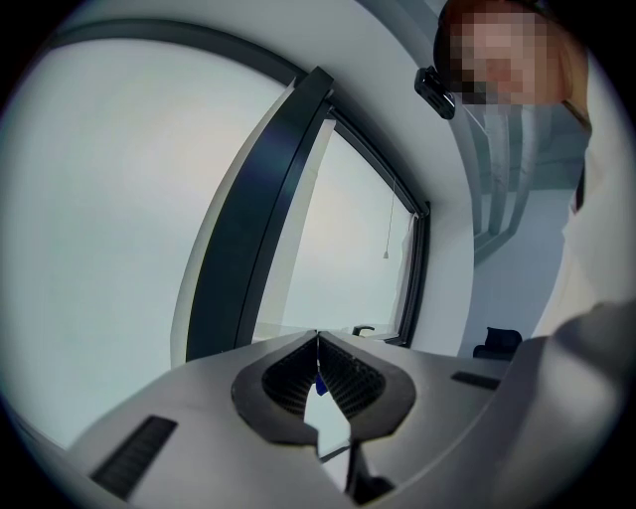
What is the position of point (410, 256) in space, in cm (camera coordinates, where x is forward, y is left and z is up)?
(80.0, -55.5, -0.7)

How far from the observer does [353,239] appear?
53.6cm

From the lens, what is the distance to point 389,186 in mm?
695

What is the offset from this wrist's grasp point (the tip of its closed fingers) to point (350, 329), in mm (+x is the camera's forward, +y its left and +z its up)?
(428, -121, -232)

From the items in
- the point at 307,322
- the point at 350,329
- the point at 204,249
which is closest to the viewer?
the point at 204,249

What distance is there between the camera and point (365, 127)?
1.420 feet

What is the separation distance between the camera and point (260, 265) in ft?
0.863

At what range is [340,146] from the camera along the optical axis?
497mm

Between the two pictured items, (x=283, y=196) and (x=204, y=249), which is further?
(x=283, y=196)

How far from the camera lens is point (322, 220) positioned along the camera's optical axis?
45.3cm

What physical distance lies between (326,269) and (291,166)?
0.305m

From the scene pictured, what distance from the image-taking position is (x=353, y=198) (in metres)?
0.536

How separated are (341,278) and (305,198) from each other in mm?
285

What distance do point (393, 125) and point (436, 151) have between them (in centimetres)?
23.6

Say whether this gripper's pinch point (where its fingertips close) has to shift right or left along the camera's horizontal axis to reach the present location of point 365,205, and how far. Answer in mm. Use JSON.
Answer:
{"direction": "right", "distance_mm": 189}

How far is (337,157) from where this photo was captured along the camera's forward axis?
1.603ft

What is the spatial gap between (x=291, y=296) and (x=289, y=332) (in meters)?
0.106

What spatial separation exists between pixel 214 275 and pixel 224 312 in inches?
2.42

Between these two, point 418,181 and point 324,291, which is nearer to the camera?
point 324,291

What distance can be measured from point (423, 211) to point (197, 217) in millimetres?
1052

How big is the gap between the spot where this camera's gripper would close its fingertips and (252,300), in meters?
0.192

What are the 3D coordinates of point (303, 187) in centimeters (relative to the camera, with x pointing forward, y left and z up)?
(41.1, 3.8, 19.8)

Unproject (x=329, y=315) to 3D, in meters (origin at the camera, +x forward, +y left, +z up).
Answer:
(0.476, -0.042, -0.198)

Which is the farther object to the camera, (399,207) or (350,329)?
(399,207)

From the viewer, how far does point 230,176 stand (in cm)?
23.4

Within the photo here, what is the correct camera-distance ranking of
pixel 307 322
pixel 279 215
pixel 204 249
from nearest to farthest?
1. pixel 204 249
2. pixel 279 215
3. pixel 307 322

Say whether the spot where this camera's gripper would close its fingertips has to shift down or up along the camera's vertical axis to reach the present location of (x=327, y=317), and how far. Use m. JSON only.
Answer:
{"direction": "down", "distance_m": 0.150}
